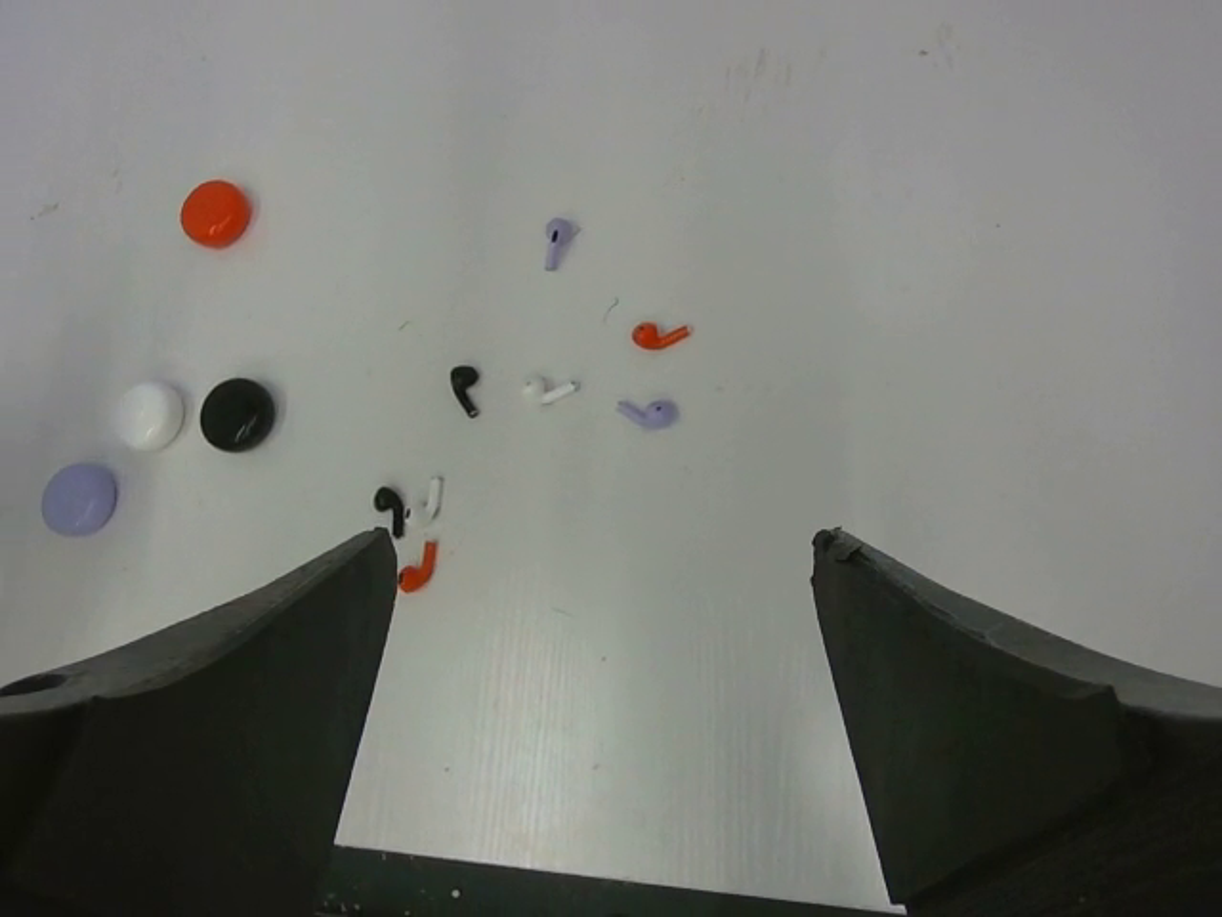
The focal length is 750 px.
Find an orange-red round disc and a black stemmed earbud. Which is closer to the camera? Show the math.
Orange-red round disc: pixel (218, 205), depth ~ 51.7 cm
Black stemmed earbud: pixel (388, 501), depth ~ 44.1 cm
Compare the depths: 44.1 < 51.7
Closer: black stemmed earbud
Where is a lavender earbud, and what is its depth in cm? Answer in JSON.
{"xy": [655, 415], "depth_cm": 41.1}
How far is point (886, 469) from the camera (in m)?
0.381
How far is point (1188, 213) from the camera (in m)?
0.373
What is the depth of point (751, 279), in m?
0.423
